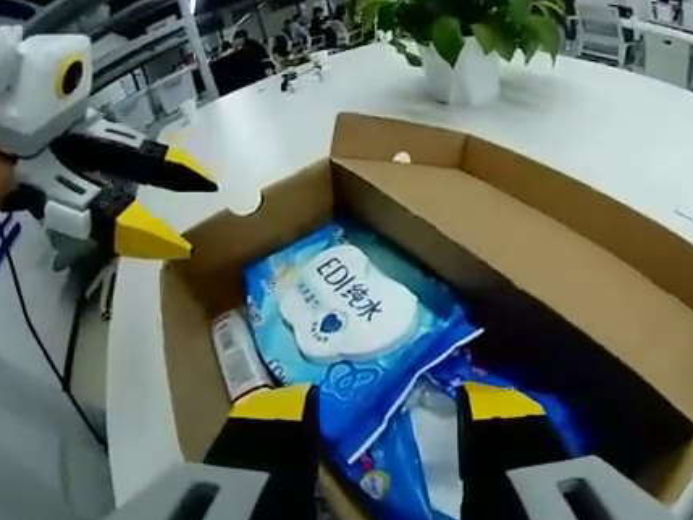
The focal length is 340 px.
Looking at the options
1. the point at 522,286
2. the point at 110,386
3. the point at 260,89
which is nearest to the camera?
the point at 522,286

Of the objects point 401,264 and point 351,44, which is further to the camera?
point 351,44

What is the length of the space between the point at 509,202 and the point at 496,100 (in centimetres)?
37.2

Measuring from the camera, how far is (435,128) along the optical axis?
303mm

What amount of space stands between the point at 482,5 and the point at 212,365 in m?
0.55

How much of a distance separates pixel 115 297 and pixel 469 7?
0.64 metres

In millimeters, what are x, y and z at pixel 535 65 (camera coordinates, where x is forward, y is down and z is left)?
(674, -503, -478)

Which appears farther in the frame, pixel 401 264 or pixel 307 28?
pixel 307 28

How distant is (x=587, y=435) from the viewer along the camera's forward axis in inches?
4.08

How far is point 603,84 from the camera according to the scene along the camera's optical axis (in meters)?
0.50

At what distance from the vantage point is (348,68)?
3.443ft

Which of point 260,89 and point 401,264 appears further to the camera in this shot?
point 260,89

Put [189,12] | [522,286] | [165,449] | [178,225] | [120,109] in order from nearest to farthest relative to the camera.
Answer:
1. [522,286]
2. [165,449]
3. [178,225]
4. [189,12]
5. [120,109]

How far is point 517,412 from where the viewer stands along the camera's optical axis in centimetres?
7.2

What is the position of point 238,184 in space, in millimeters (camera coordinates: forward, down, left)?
(506, -115, 171)

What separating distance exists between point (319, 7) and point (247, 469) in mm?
6955

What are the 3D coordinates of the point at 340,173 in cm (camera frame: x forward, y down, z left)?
(25.7, -6.7, 0.6)

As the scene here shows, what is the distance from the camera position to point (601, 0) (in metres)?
2.70

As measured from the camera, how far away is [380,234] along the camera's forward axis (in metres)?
0.24

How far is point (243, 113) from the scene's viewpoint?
0.92 m

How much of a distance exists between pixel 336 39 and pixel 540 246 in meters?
5.85

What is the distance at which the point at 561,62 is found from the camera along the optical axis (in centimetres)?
67.5

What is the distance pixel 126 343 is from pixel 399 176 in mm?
321
